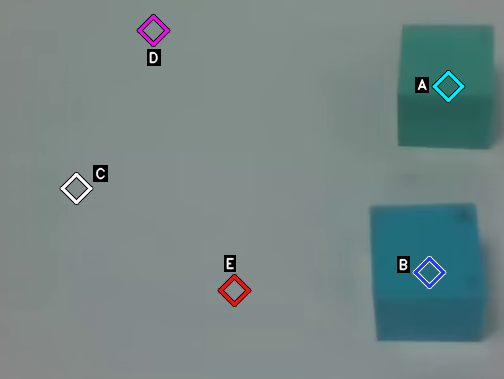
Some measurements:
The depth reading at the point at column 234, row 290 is 39.9 centimetres.
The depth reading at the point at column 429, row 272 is 35.6 centimetres.
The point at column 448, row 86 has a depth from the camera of 39.6 centimetres.
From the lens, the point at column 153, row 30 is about 49.2 centimetres away.
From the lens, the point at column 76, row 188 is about 43.9 centimetres away.
